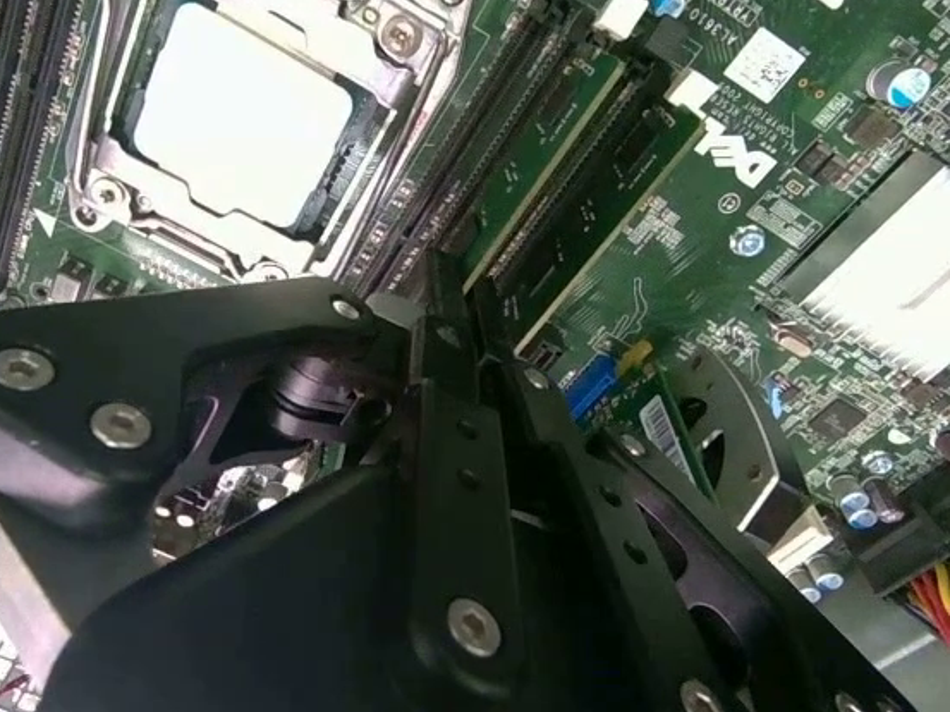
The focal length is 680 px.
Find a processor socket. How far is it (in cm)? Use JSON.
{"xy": [265, 85], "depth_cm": 15.2}
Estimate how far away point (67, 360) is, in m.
0.078
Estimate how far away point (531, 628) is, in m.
0.075
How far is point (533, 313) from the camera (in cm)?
15.6
